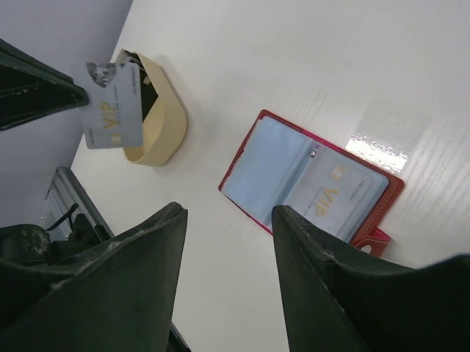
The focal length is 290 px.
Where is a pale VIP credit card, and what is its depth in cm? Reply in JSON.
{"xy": [111, 117], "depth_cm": 26.9}
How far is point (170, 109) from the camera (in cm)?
36.6
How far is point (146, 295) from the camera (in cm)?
8.2
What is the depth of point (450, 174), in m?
0.20
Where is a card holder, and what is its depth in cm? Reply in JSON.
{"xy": [283, 164], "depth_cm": 27.7}
